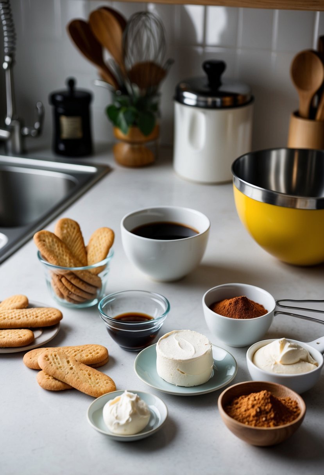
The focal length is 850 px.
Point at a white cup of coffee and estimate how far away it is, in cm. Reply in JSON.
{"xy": [165, 240], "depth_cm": 120.8}
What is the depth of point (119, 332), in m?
1.085
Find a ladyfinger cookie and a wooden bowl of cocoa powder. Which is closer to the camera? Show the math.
Ladyfinger cookie: pixel (70, 351), depth ≈ 107.3 cm
Wooden bowl of cocoa powder: pixel (261, 411), depth ≈ 94.5 cm
Compare the depths: 94.5 < 107.3
Closer to the camera: wooden bowl of cocoa powder
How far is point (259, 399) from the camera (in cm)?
95.4
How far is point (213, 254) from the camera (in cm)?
136.0
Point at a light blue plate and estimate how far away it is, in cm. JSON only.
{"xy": [213, 384], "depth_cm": 103.0}
